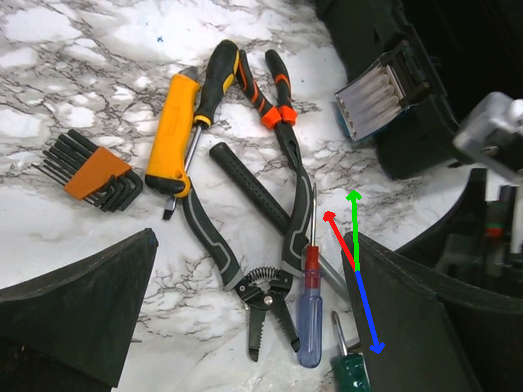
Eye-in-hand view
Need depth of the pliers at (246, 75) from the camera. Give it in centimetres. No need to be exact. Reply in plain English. It's about 34 centimetres away.
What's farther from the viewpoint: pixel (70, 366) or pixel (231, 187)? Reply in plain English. It's pixel (231, 187).
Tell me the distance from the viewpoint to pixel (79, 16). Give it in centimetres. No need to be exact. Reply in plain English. Roughly 31 centimetres.
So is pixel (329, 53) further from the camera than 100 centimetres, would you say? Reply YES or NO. NO
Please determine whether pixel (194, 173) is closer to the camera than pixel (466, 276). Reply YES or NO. NO
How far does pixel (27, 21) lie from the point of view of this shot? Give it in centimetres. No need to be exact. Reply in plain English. Somewhere near 29 centimetres.
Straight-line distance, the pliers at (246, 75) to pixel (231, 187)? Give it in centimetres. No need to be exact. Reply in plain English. Estimated: 12 centimetres.
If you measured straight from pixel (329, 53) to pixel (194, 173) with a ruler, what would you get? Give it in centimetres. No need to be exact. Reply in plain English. Roughly 26 centimetres in a straight line.
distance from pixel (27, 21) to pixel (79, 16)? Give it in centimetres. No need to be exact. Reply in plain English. Roughly 4 centimetres.
